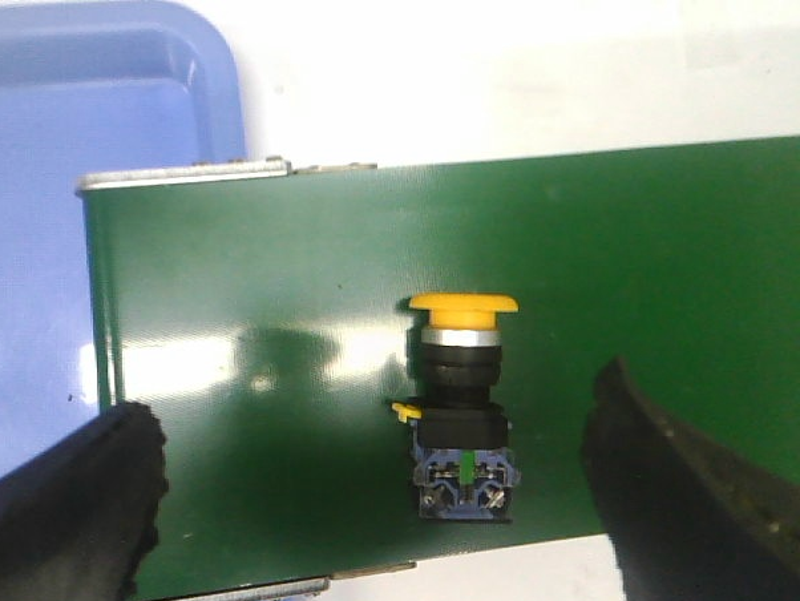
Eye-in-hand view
The camera is separated from the blue tray @ 65,92 by 290 millimeters.
Looking through the wrist camera, the vertical separation between the gripper's forward line and the blue tray @ 65,92 is 52 millimeters up.
Relative to my fingers, the green tray @ 251,315 is on my left.
Compared with the fingertips, the blue tray @ 65,92 sits off to the side by 133 millimeters to the left.
